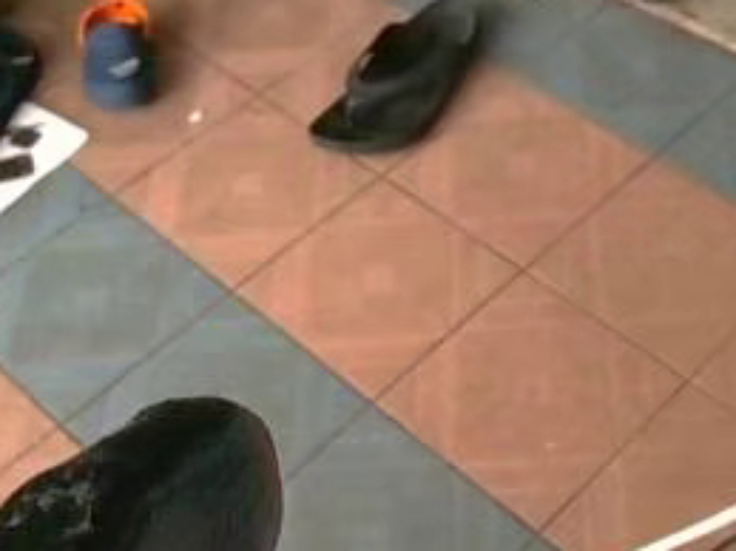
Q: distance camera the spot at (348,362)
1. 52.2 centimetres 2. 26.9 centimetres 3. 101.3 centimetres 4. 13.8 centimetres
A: 3. 101.3 centimetres
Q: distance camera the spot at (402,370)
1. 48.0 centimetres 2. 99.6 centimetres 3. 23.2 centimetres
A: 2. 99.6 centimetres
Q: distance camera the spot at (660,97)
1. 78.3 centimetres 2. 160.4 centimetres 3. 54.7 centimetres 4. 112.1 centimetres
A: 4. 112.1 centimetres
